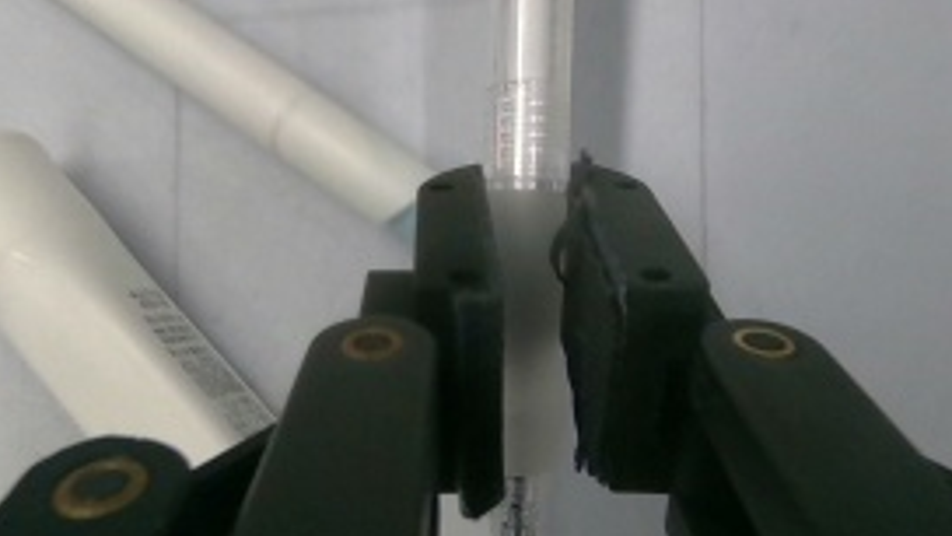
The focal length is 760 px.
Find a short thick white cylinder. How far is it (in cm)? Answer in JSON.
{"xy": [141, 380], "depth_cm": 11.6}
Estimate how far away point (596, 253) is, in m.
0.09
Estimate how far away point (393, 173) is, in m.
0.12
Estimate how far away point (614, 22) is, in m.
0.12
